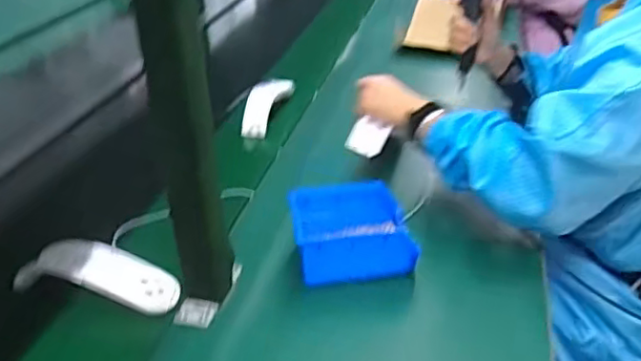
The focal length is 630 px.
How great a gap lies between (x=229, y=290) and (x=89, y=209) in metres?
0.921

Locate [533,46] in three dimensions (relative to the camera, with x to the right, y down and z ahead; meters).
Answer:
(0.615, -0.387, 1.826)

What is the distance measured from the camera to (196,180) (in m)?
0.613

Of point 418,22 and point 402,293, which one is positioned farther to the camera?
point 418,22

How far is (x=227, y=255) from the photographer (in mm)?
692

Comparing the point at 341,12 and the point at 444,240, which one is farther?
the point at 341,12

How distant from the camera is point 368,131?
89.0 centimetres

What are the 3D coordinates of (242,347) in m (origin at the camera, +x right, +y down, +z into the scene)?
(-0.077, 0.166, 0.630)

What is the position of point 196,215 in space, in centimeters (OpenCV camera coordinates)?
(-12.3, 3.5, 63.1)

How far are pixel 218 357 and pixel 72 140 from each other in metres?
1.002

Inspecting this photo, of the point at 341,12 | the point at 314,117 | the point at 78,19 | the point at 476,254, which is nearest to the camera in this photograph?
the point at 476,254

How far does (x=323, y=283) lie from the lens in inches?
27.86

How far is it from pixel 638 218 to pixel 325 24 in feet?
4.012

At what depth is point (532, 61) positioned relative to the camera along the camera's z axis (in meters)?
1.084

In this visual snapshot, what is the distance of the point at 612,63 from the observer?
712 millimetres

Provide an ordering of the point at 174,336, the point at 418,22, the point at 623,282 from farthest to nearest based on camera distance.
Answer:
the point at 418,22 → the point at 623,282 → the point at 174,336

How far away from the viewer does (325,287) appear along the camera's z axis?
0.715 meters

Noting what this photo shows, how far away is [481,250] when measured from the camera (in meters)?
0.777

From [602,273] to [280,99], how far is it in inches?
23.26

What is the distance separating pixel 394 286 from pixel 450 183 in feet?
0.482

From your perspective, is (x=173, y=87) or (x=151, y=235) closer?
(x=173, y=87)

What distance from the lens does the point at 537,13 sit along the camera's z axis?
1.791 metres

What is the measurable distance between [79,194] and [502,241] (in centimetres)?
110.0
